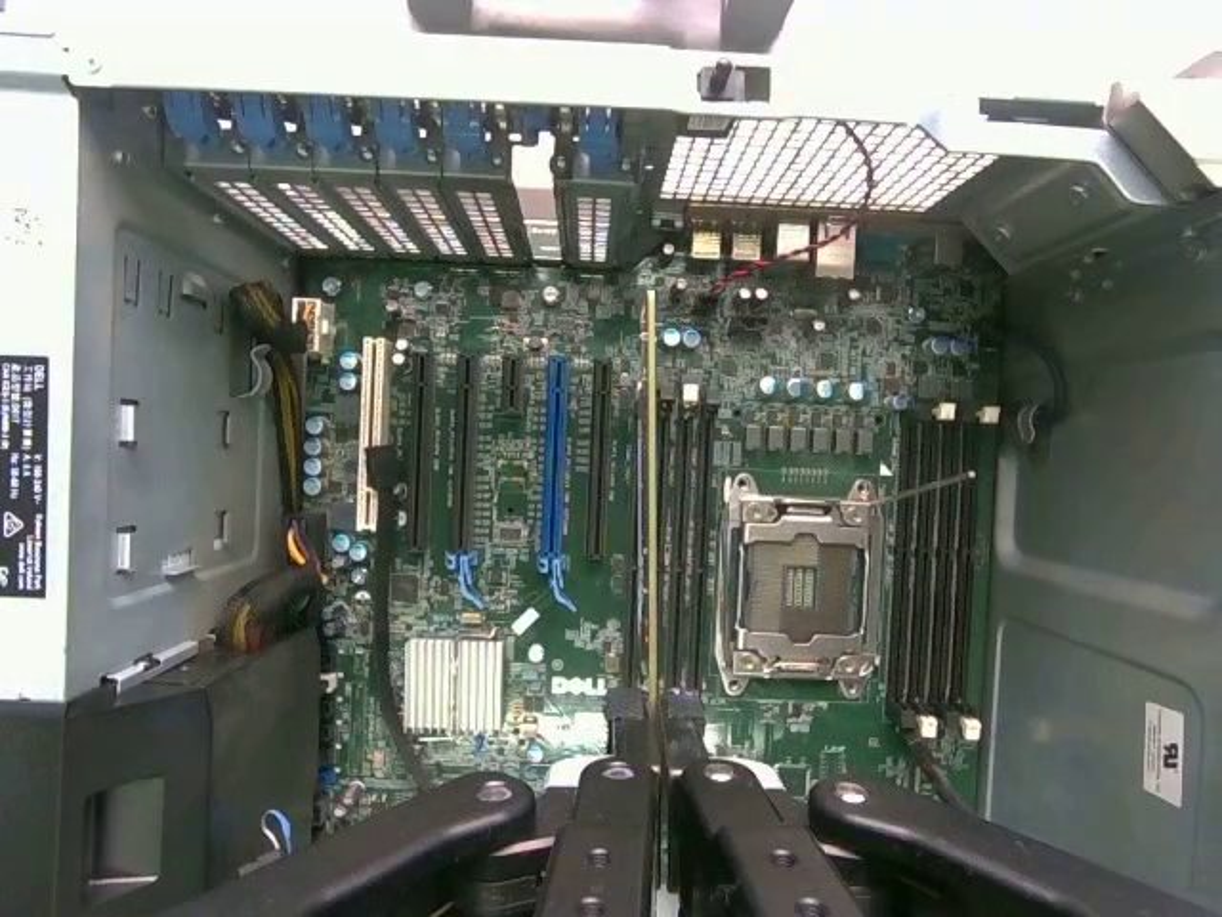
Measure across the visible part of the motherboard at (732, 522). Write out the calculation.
Actual span ≈ 30.8 cm
Endpoints: (329, 537), (990, 514)
Apparent span = sqrt((990 - 329)^2 + (537 - 514)^2) = 661 px
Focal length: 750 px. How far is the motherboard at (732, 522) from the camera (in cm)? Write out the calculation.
Distance from the camera = focal length * actual span / apparent span = 750 * 30.8 / 661 = 34.9 cm
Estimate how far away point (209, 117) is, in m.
0.225
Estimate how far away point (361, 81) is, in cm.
19.5
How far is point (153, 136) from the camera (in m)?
0.230
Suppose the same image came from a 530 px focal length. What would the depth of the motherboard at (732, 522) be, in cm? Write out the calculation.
Distance from the camera = focal length * actual span / apparent span = 530 * 30.8 / 661 = 24.7 cm
